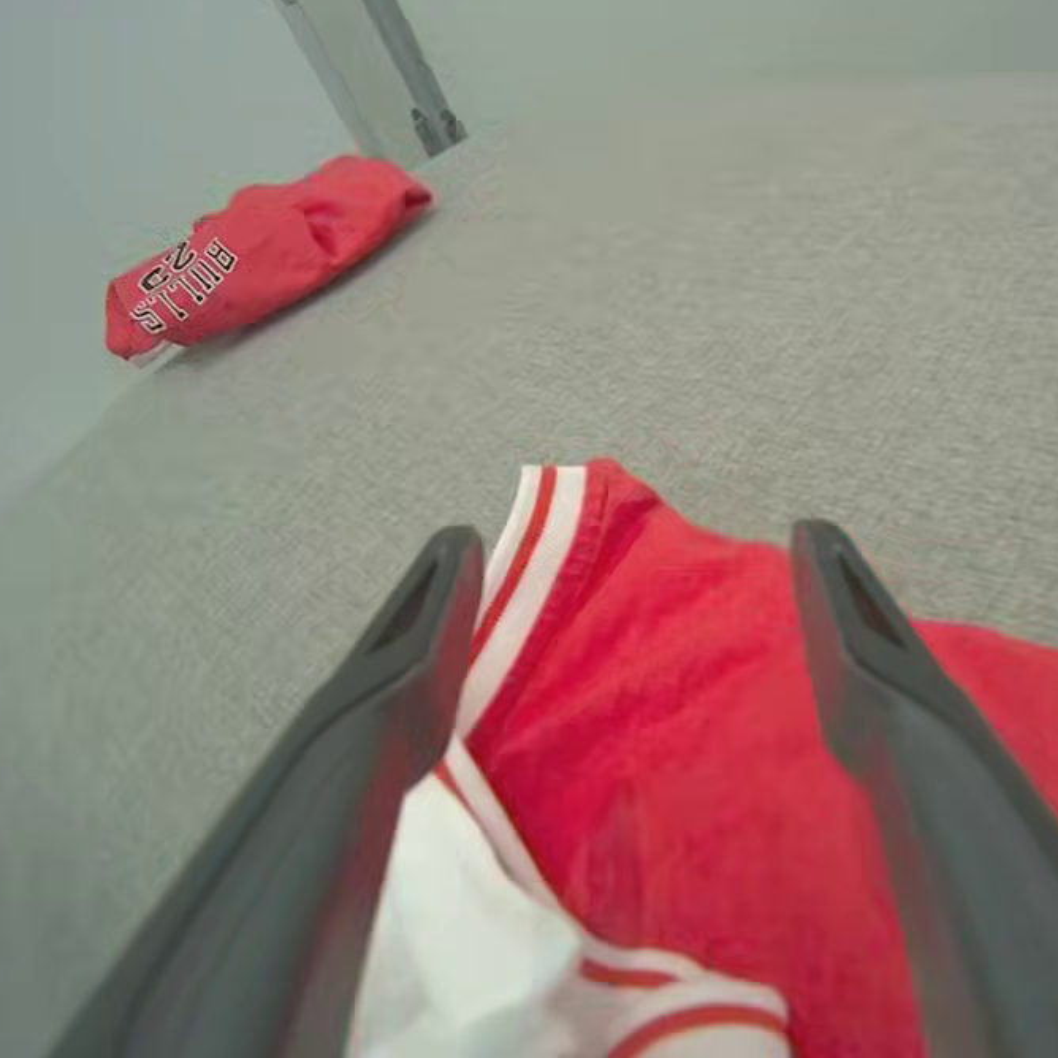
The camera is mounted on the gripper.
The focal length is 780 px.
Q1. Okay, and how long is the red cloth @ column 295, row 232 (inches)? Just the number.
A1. 8

